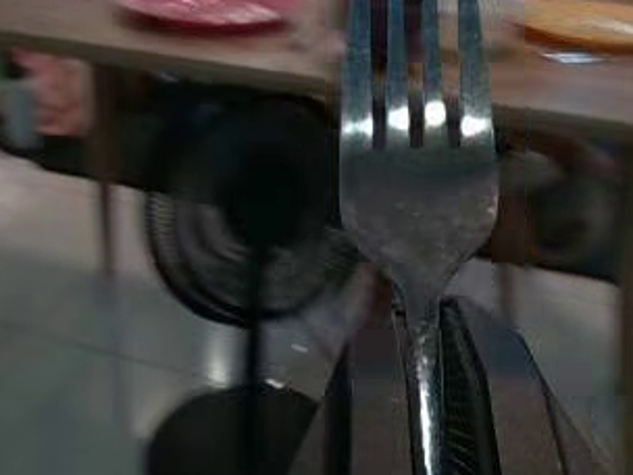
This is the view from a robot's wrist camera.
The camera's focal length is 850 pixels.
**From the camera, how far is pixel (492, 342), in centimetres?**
9.2

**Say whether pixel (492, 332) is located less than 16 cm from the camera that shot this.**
Yes

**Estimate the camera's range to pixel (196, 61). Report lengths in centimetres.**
79.9

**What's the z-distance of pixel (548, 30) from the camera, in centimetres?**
90.7

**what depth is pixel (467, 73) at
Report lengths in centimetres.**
13.2

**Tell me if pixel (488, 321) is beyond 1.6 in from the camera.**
Yes

